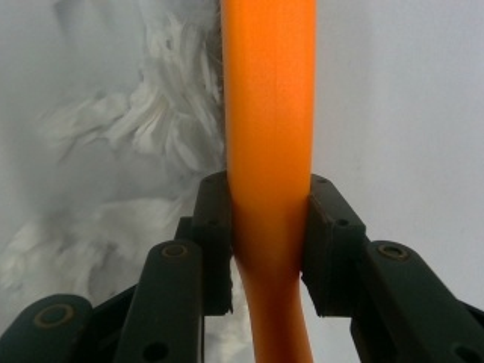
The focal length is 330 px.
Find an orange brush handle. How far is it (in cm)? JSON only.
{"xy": [268, 26], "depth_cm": 7.7}
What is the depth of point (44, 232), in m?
0.15
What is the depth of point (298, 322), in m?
0.10
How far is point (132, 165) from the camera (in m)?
0.15
